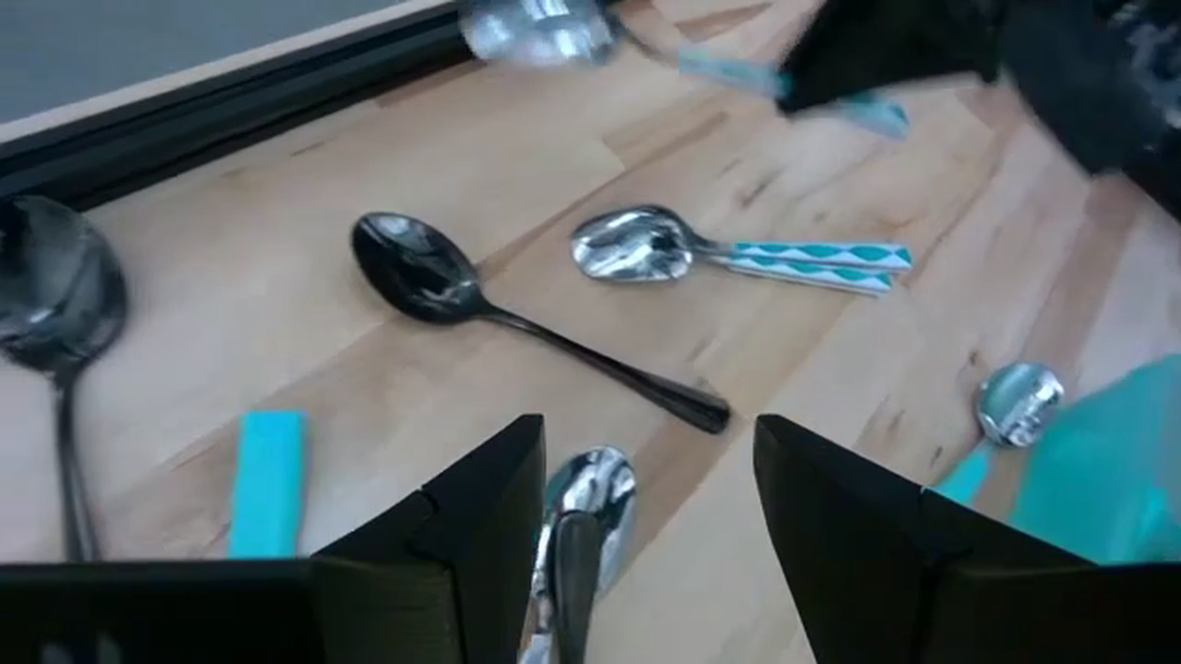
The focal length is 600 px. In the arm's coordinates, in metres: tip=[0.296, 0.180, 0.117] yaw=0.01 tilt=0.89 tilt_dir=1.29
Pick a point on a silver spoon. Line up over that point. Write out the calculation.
Silver spoon: pixel (589, 498)
Going straight down, the gripper lands at: (512, 545)
Gap right in the image ~ 0.022 m
Gap up in the image ~ 0.014 m
Image right, in the arm's axes = (cos(yaw), sin(yaw)) = (cos(0.01), sin(0.01)) = (1.000, 0.010)
Image up, in the arm's axes = (-sin(yaw), cos(yaw)) = (-0.010, 1.000)
Move = gap right * image right + gap up * image up = 0.022 * (1.000, 0.010) + 0.014 * (-0.010, 1.000) = (0.022, 0.014) m
New position = tip + move = (0.296, 0.180) + (0.022, 0.014) = (0.318, 0.194) m
Length of the move = sqrt(0.022**2 + 0.014**2) = 0.026 m
Already lined up (within 0.02 m)? 0.026 >= 0.02, so no
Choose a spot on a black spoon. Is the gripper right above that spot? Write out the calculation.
Black spoon: pixel (434, 279)
Going straight down, the gripper lands at: (512, 545)
Gap right in the image ~ -0.040 m
Gap up in the image ~ 0.091 m
Image right, in the arm's axes = (cos(yaw), sin(yaw)) = (cos(0.01), sin(0.01)) = (1.000, 0.010)
Image up, in the arm's axes = (-sin(yaw), cos(yaw)) = (-0.010, 1.000)
Move = gap right * image right + gap up * image up = -0.040 * (1.000, 0.010) + 0.091 * (-0.010, 1.000) = (-0.041, 0.091) m
New position = tip + move = (0.296, 0.180) + (-0.041, 0.091) = (0.255, 0.271) m
Length of the move = sqrt((-0.041)**2 + 0.091**2) = 0.100 m
Lined up (within 0.02 m)? 0.100 >= 0.02, so no
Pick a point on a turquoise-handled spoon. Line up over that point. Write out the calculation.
Turquoise-handled spoon: pixel (740, 257)
Going straight down, the gripper lands at: (512, 545)
Gap right in the image ~ 0.105 m
Gap up in the image ~ 0.142 m
Image right, in the arm's axes = (cos(yaw), sin(yaw)) = (cos(0.01), sin(0.01)) = (1.000, 0.010)
Image up, in the arm's axes = (-sin(yaw), cos(yaw)) = (-0.010, 1.000)
Move = gap right * image right + gap up * image up = 0.105 * (1.000, 0.010) + 0.142 * (-0.010, 1.000) = (0.104, 0.143) m
New position = tip + move = (0.296, 0.180) + (0.104, 0.143) = (0.400, 0.323) m
Length of the move = sqrt(0.104**2 + 0.143**2) = 0.177 m
Already lined up (within 0.02 m)? 0.177 >= 0.02, so no
